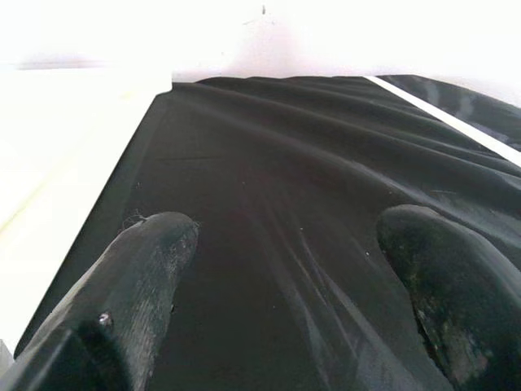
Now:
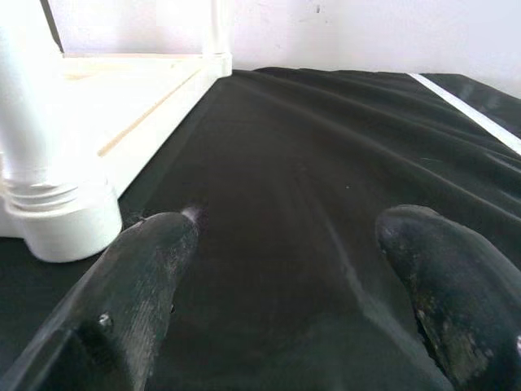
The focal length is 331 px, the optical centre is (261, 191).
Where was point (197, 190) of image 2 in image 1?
hidden
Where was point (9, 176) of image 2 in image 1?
out of view
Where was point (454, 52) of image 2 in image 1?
[405, 52]
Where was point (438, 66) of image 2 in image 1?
[391, 67]
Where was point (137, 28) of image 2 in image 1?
[46, 37]
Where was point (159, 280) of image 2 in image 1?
on the gripper
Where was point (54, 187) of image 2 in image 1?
out of view
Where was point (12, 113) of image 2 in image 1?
out of view
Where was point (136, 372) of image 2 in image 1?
on the gripper
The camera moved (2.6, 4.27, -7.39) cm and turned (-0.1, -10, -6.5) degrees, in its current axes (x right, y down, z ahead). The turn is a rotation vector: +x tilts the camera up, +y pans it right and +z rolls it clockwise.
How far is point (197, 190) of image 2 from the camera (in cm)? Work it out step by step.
Match in image 1: hidden, so can't triangulate
Depth ≈ 27.1 cm
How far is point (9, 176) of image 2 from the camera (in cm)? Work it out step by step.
Match in image 1: out of view, so can't triangulate
Depth ≈ 16.2 cm
